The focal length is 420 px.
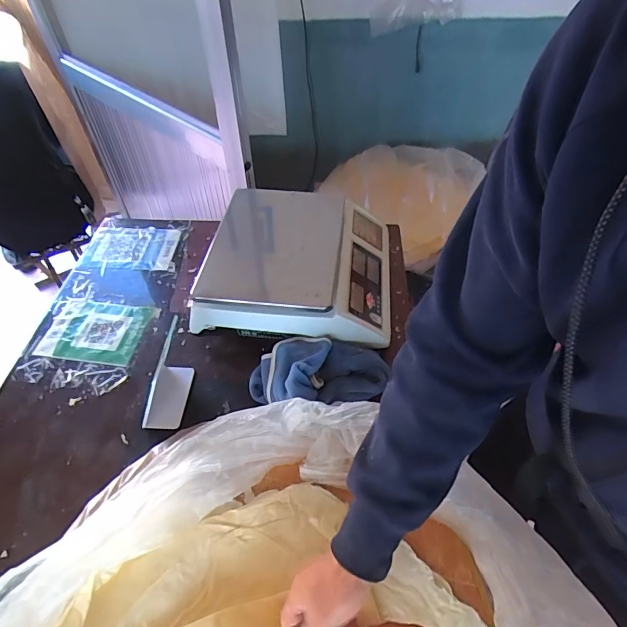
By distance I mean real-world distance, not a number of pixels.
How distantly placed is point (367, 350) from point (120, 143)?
4.268 feet

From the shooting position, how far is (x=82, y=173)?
1725mm

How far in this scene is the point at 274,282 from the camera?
69.3 cm

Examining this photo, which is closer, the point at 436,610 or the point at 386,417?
the point at 386,417

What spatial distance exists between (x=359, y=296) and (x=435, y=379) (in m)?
0.340

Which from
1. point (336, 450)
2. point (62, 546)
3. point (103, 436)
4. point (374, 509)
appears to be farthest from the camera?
point (103, 436)

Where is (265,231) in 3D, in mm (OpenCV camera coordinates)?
(-88, -149, 769)

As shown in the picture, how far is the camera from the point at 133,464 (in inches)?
23.62

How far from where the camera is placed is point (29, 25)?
131.8 centimetres

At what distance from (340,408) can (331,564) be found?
0.617 feet

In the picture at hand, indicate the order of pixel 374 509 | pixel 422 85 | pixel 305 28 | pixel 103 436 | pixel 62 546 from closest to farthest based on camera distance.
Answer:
pixel 374 509 < pixel 62 546 < pixel 103 436 < pixel 305 28 < pixel 422 85

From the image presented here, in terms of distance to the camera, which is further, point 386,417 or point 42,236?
point 42,236

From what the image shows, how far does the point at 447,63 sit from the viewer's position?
1270 millimetres

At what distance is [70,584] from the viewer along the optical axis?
44.7 cm

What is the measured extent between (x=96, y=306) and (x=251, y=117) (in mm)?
953

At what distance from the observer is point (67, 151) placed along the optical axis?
1.709 meters

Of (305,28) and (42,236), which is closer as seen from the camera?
(305,28)

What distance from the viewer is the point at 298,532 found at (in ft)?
1.782

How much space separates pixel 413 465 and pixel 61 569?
0.388 m

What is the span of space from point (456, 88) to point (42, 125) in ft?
4.926

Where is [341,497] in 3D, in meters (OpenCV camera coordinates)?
(0.038, 0.252, 0.575)

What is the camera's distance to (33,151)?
4.981ft

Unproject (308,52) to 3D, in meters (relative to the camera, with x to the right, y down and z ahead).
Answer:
(-0.014, -0.771, 1.241)
